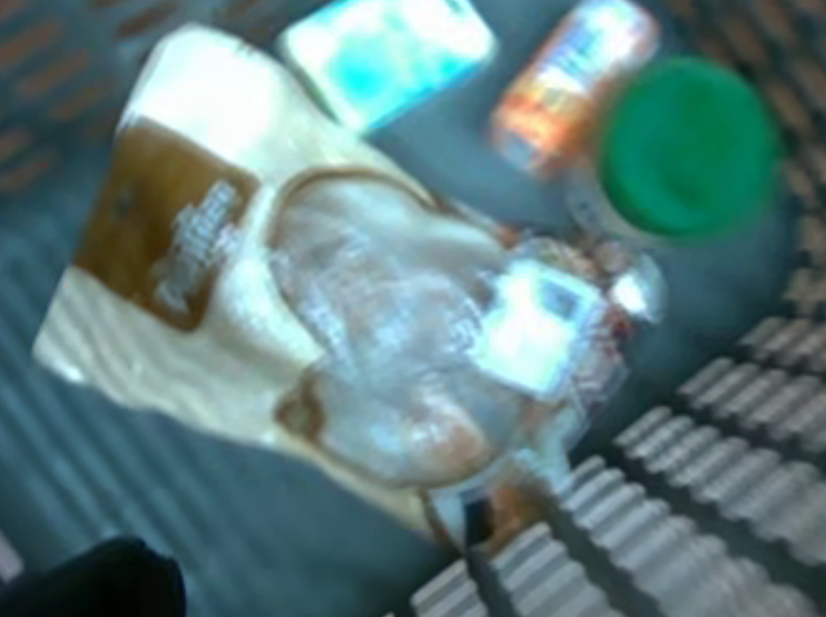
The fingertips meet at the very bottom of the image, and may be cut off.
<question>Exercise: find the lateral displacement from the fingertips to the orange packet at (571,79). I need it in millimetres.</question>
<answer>15 mm right</answer>
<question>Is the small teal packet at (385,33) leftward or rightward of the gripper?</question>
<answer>left</answer>
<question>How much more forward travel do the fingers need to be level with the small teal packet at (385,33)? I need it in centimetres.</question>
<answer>28.5 cm</answer>
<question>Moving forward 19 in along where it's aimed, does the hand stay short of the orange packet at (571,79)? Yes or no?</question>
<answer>no</answer>
